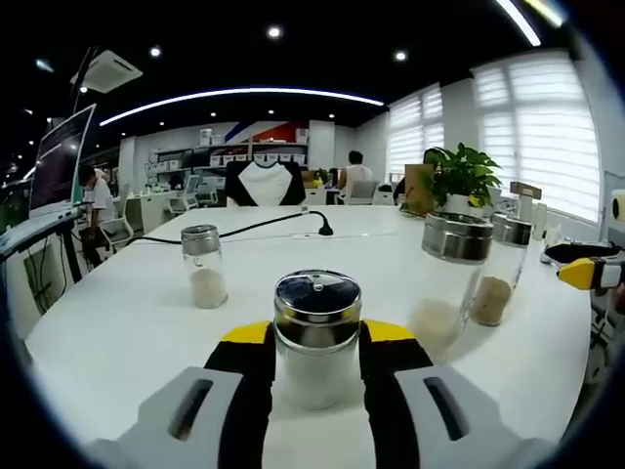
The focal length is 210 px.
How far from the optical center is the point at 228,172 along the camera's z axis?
1004 mm

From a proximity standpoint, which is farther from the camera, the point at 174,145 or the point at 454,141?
the point at 174,145

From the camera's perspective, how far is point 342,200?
113.16 inches

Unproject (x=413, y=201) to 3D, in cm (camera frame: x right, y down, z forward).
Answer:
(44.8, -14.3, 89.9)

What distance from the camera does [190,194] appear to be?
8.596 ft

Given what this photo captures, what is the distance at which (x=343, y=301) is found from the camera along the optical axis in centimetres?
9.1

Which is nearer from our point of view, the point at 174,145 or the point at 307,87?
the point at 307,87

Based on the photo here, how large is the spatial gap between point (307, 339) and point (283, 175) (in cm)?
116.5

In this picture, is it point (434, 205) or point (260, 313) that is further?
point (434, 205)

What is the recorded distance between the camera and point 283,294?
9.2 centimetres

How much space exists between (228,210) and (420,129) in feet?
11.200

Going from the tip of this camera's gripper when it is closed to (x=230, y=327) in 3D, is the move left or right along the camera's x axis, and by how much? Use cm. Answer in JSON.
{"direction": "left", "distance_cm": 8.5}

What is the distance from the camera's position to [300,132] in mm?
4752

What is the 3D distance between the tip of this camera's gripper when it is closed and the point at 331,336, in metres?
0.038

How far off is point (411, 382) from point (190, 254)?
0.694ft

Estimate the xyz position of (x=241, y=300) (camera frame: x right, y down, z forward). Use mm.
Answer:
(-93, 82, 224)

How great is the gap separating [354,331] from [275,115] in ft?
18.446

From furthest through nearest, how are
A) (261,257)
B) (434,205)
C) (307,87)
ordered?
(307,87) > (434,205) > (261,257)

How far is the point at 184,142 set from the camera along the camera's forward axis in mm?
4195

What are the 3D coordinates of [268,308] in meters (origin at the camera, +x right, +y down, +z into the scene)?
(-0.058, 0.086, 0.215)

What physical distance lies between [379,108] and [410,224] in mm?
4421

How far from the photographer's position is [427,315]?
0.406 feet

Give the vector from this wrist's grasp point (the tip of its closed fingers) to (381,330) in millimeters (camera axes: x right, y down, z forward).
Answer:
(32, -3, -37)

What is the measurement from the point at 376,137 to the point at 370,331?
5.013 metres

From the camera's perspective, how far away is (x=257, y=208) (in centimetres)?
96.9

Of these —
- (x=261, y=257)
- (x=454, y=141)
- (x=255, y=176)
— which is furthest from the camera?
(x=454, y=141)

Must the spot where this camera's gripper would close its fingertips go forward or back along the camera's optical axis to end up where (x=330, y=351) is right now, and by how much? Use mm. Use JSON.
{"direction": "back", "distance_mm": 36}
